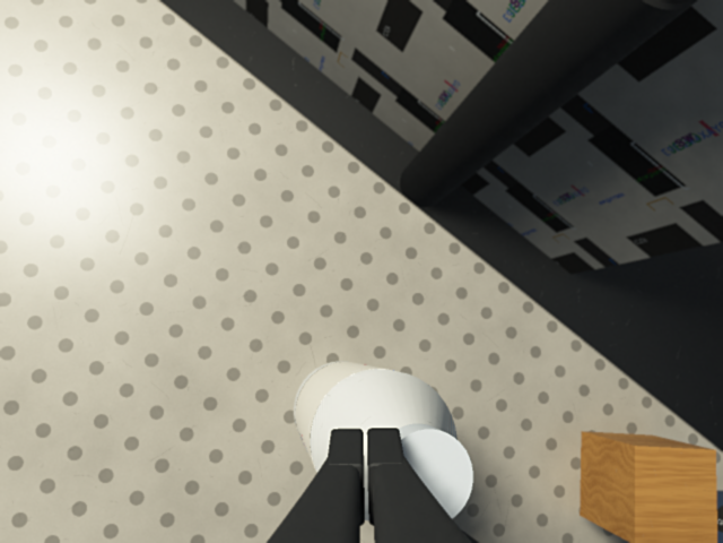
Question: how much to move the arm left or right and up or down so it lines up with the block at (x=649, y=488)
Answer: In the wrist camera view, aligning the jaws with the block at (x=649, y=488) takes a move of 6.7 in right and 3.7 in down.

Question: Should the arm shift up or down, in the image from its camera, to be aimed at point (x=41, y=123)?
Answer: In my own camera frame, to point at point (x=41, y=123) I have to go up.

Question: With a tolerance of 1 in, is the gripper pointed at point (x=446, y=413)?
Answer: no

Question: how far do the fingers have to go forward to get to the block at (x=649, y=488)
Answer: Looking down the gripper's axis, the fingertips are behind the block at (x=649, y=488) by 5.8 in.

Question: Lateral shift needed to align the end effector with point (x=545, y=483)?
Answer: Relative to the jaws, the side-to-side position of point (x=545, y=483) is 4.9 in right.

